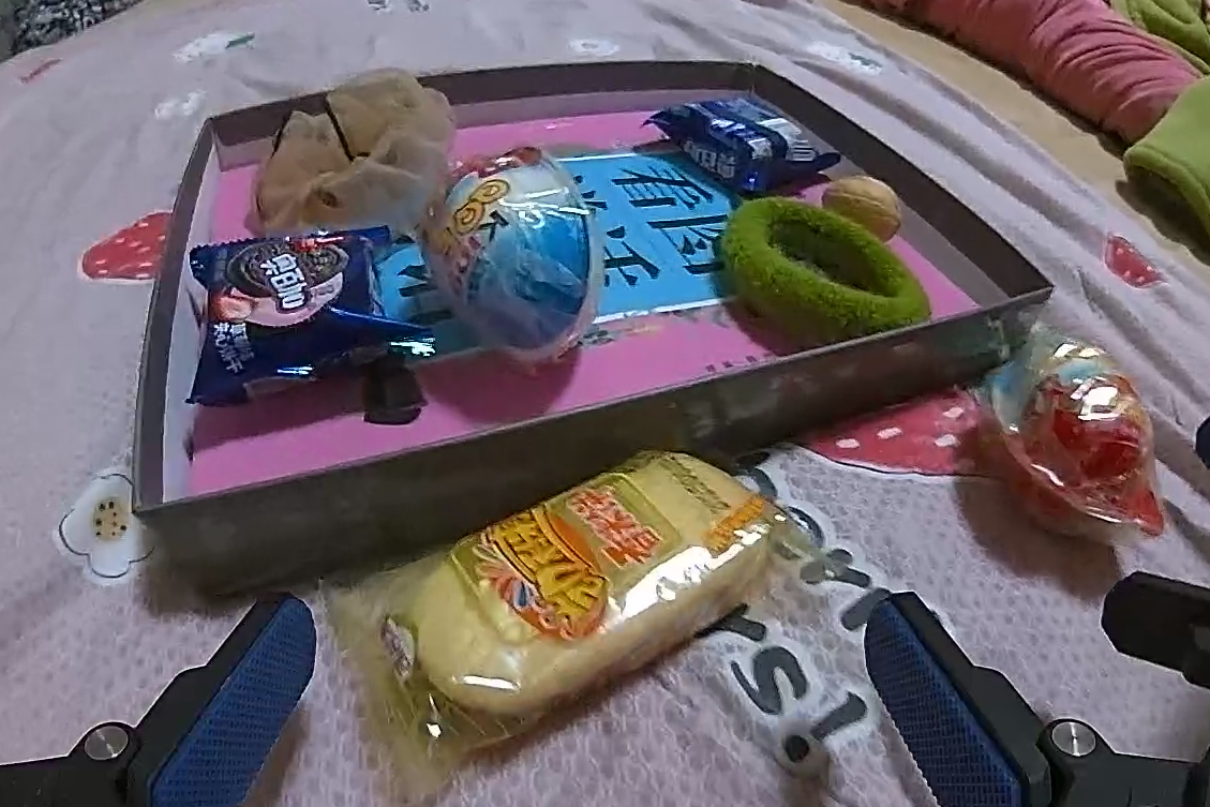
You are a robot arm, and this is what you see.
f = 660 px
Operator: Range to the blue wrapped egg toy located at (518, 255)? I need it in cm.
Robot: ~16.3 centimetres
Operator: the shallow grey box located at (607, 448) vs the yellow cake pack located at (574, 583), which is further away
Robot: The shallow grey box
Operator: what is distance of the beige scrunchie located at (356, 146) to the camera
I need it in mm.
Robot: ~222 millimetres
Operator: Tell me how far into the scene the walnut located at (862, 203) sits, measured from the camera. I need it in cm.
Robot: ~24.3 centimetres
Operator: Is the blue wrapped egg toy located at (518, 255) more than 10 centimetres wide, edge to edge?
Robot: No
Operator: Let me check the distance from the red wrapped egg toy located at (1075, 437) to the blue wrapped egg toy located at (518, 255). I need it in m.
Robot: ~0.151 metres
